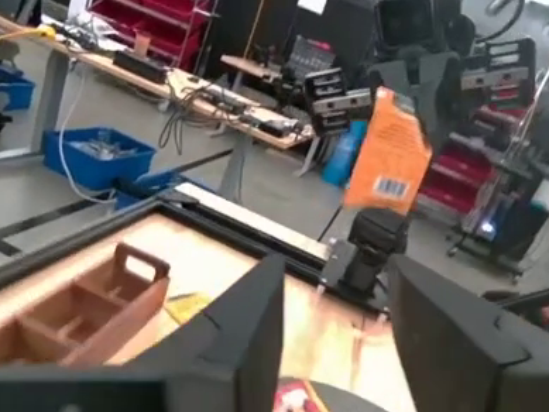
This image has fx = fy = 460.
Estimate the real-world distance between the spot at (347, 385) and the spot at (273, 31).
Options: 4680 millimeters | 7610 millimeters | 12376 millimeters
4680 millimeters
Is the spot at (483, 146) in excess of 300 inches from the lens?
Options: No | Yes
No
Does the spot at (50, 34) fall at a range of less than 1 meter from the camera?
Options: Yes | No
No
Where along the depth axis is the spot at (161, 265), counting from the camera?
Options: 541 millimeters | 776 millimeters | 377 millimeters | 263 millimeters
541 millimeters
